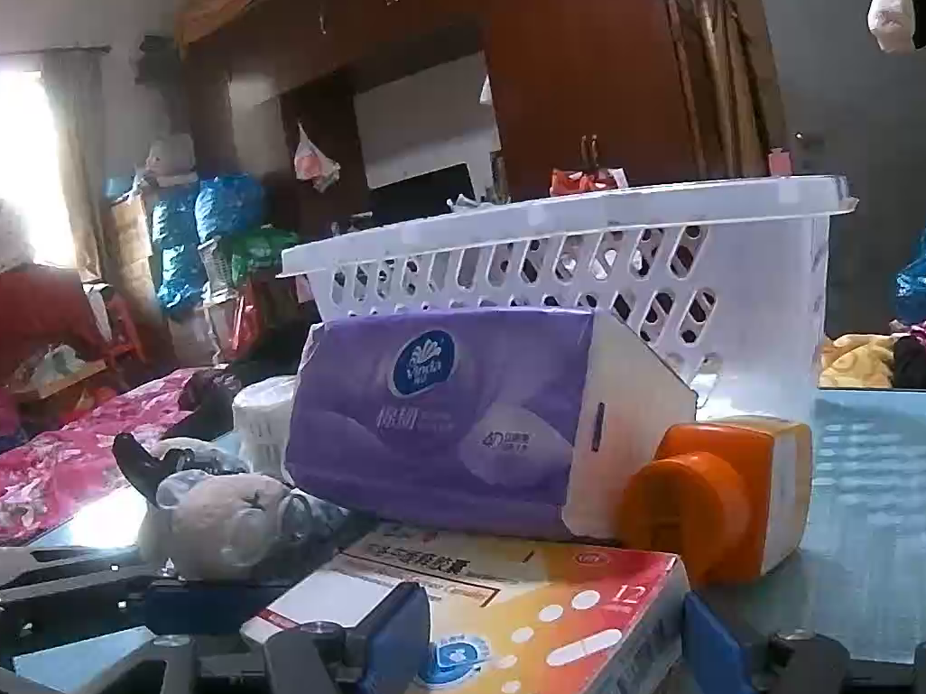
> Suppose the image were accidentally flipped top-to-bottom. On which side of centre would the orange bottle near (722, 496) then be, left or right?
right
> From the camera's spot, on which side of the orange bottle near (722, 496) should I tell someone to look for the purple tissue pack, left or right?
left
